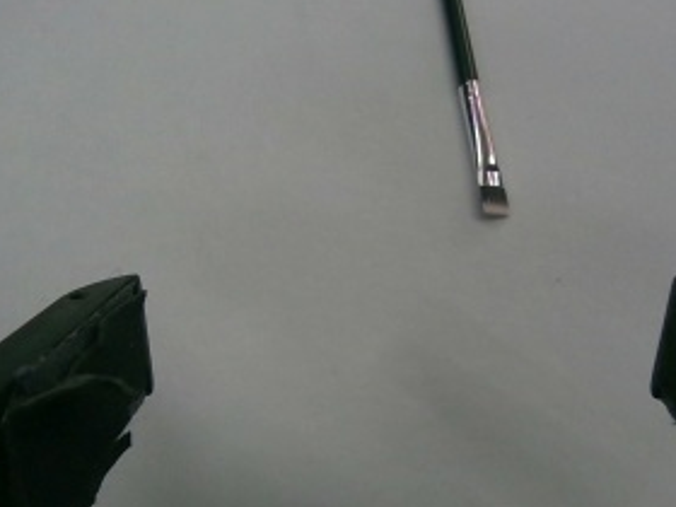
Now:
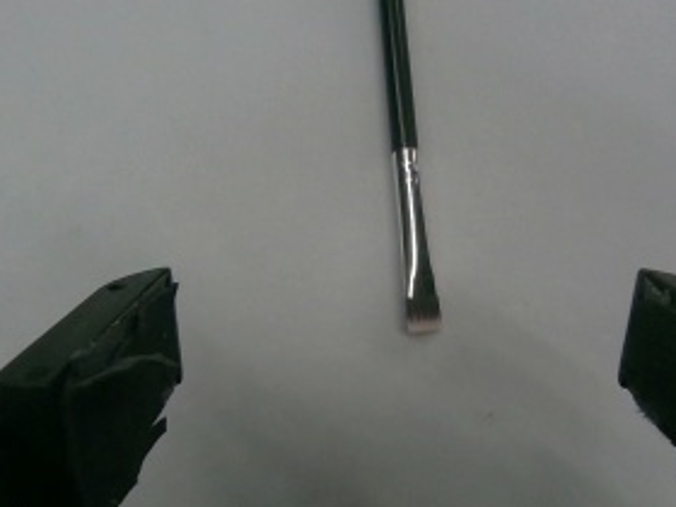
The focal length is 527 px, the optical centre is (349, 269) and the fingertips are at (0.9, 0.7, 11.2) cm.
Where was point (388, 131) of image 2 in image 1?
[452, 72]
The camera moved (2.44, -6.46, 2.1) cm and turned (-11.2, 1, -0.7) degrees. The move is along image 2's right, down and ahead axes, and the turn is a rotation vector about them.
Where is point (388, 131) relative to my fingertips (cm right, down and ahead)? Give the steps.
Same point in image 1: (452, 72)
Lens distortion: small
Corrected for the turn = (452, 72) rotated by (11.2, -1, 0.7) degrees = (456, -54)
Shift in y = -54 − 131 = -185 px
Pixels from centre = -54 − 269 = -323 px
Depth = (focal length × move down − pixels from centre × move ahead) ÷ shift = (527 × (-6.46) − (-323) × 2.1) ÷ (-185) = (-3404.42 − (-678.3)) ÷ (-185) = -2726.12 ÷ (-185) = 14.7 cm
Right of the camera = (x − centre x) × depth ÷ focal length = (388 − 349) × 14.7 ÷ 527 = 1.1 cm
Down from the camera = (y − centre y) × depth ÷ focal length = (131 − 269) × 14.7 ÷ 527 = -3.8 cm
From the fingertips = (right, down, depth) − fingertips = (1.1, -3.8, 14.7) − (0.9, 0.7, 11.2) = (0.2, -4.5, 3.5) cm
Would the fingertips close on that exact spot? no
